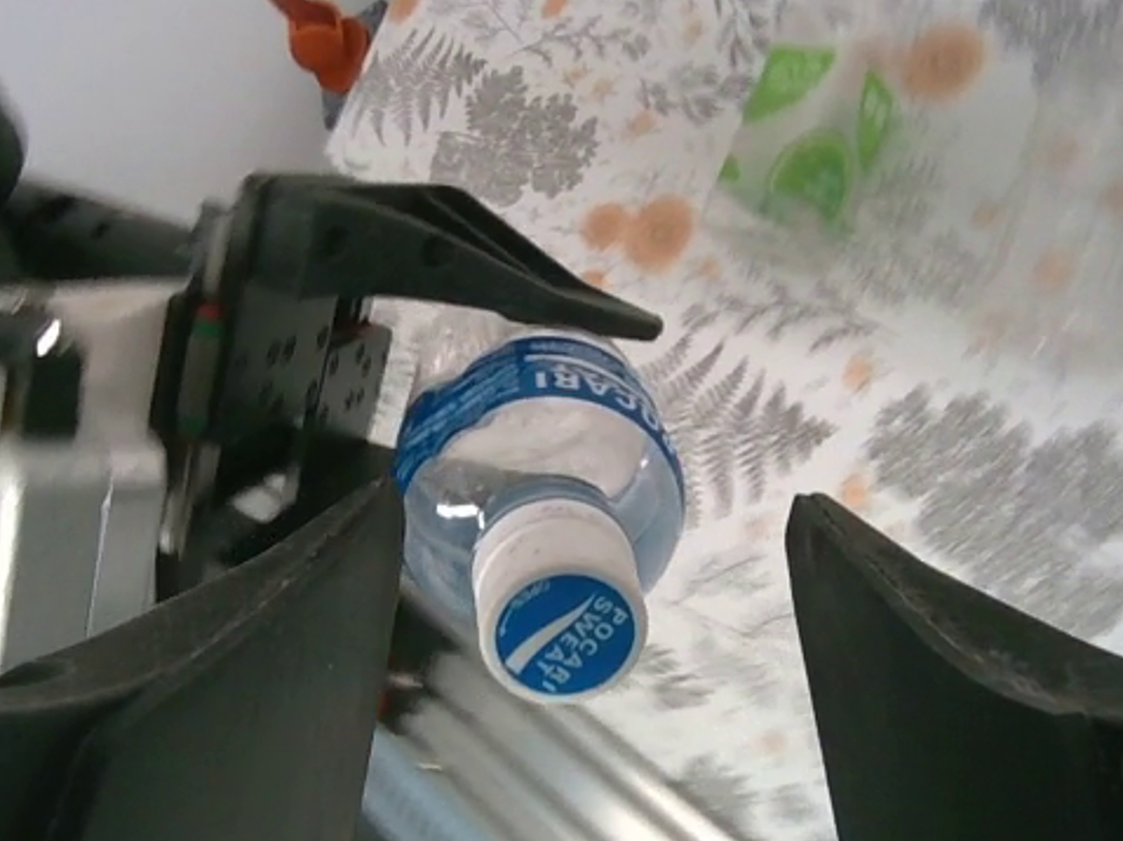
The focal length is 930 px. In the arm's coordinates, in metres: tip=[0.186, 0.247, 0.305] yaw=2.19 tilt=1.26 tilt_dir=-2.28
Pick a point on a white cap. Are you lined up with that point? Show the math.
White cap: pixel (562, 600)
Where the gripper would land if it went straight down: (1040, 613)
Error right in the image ≈ -0.010 m
Error up in the image ≈ -0.014 m
Image right, in the arm's axes = (cos(yaw), sin(yaw)) = (cos(2.19), sin(2.19)) = (-0.580, 0.814)
Image up, in the arm's axes = (-sin(yaw), cos(yaw)) = (-0.814, -0.580)
Move = error right * image right + error up * image up = -0.010 * (-0.580, 0.814) + (-0.014) * (-0.814, -0.580) = (0.017, 0.000) m
New position = tip + move = (0.186, 0.247) + (0.017, 0.000) = (0.203, 0.247) m
Length of the move = sqrt(0.017^2 + 0.000^2) = 0.017 m
Lined up (within 0.02 m)? 0.017 < 0.02, so yes
